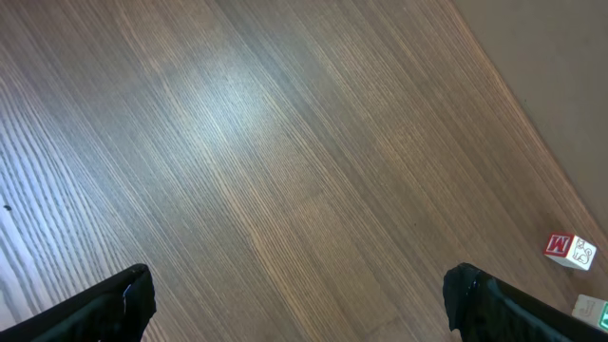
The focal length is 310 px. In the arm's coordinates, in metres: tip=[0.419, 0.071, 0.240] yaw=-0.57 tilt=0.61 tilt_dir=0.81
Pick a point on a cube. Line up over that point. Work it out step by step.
Cube: at (568, 250)
Spot straight below the gripper: (274, 234)
Error right in the image ≈ 0.332 m
Error up in the image ≈ -0.016 m
Image right, in the arm's axes = (cos(yaw), sin(yaw)) = (cos(-0.57), sin(-0.57)) = (0.842, -0.540)
Image up, in the arm's axes = (-sin(yaw), cos(yaw)) = (0.540, 0.842)
Move = error right × image right + error up × image up = 0.332 × (0.842, -0.540) + (-0.016) × (0.540, 0.842) = (0.271, -0.193) m
Target = tip + move = (0.419, 0.071) + (0.271, -0.193) = (0.690, -0.122) m
Length of the move = √(0.271² + (-0.193)²) = 0.333 m
Lined up before moving (within 0.02 m)? 0.333 ≥ 0.02, so no
